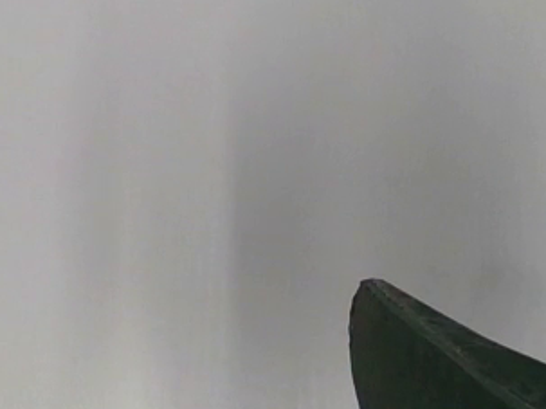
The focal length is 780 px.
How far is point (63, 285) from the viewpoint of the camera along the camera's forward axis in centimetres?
29.0

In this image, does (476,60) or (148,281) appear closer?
(476,60)

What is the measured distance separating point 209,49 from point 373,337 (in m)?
0.17

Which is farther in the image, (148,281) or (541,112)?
(148,281)

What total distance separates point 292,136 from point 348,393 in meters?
0.09

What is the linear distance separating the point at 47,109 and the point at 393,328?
0.696 feet

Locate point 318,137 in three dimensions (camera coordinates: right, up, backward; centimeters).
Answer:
(1.3, 2.2, -26.3)

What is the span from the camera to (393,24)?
0.26 metres

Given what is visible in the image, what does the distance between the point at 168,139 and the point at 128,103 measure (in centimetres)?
2.3

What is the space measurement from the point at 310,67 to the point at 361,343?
14.0cm

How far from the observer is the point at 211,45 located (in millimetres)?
279

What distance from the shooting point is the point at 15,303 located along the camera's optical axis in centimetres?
29.6

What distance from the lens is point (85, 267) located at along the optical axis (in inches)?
11.31

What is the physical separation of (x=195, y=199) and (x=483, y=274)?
0.319 feet

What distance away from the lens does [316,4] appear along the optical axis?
26.8 centimetres

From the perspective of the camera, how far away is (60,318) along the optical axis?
289 mm

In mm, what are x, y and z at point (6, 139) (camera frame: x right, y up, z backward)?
(-109, 27, -306)

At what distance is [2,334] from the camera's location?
11.69 inches

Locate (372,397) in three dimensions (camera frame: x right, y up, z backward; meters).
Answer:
(0.016, -0.033, -0.138)

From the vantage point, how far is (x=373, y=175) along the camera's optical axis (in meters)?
0.26
